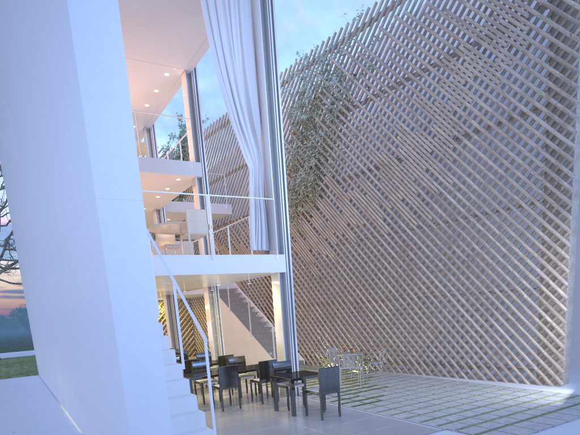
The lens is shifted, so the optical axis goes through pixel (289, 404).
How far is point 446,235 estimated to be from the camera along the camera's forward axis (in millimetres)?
6328

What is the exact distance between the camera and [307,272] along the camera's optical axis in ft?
22.4

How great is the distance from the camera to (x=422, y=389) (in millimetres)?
4648

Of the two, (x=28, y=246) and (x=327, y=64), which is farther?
(x=327, y=64)

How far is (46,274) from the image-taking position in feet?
13.7

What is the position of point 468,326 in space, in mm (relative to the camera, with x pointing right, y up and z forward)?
(1897, 835, 4964)

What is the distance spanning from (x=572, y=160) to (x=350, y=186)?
14.4 ft

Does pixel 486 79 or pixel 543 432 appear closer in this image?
pixel 543 432

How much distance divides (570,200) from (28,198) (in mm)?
5019

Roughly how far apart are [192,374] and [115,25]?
294cm

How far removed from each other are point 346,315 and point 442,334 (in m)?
1.46

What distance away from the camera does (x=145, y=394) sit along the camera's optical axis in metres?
2.11

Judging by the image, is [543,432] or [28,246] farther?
[28,246]

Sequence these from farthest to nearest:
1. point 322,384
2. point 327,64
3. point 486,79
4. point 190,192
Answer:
point 190,192 → point 327,64 → point 486,79 → point 322,384

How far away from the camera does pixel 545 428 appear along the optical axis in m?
3.05

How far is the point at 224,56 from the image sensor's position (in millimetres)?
4063

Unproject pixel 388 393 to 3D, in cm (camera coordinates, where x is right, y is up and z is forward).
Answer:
(96, 11, 454)

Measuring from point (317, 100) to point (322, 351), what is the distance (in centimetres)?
328

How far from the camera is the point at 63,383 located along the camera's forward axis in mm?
4569

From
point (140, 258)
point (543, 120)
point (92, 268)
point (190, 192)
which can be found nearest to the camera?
point (140, 258)

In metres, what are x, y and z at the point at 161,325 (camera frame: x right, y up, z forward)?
(-0.91, 0.56, 3.31)

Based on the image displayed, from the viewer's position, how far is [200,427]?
2850 mm

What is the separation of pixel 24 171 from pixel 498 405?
4796 mm
